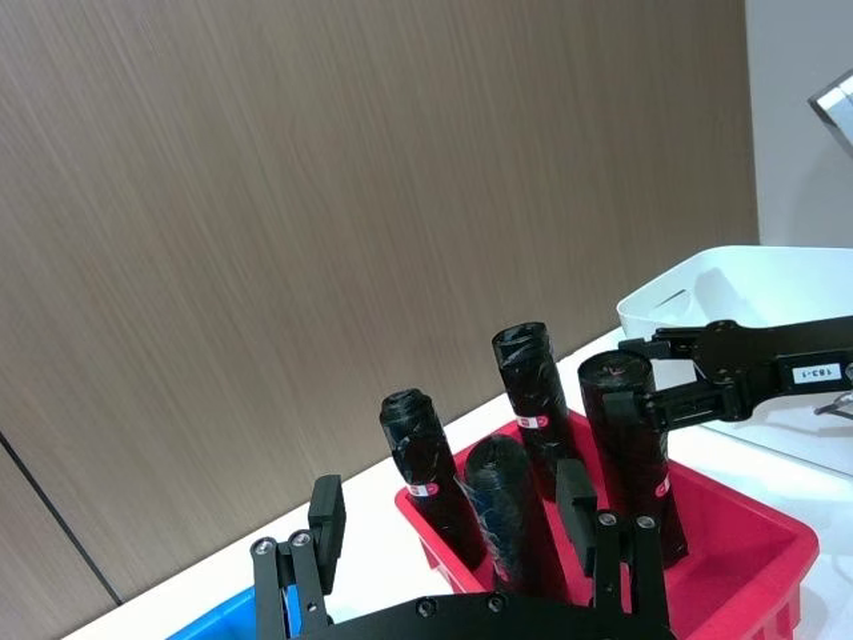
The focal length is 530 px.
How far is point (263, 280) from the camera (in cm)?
52.4
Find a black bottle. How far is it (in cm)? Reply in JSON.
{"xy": [505, 514], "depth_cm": 28.9}
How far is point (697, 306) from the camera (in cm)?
60.6
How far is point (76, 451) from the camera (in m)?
0.478
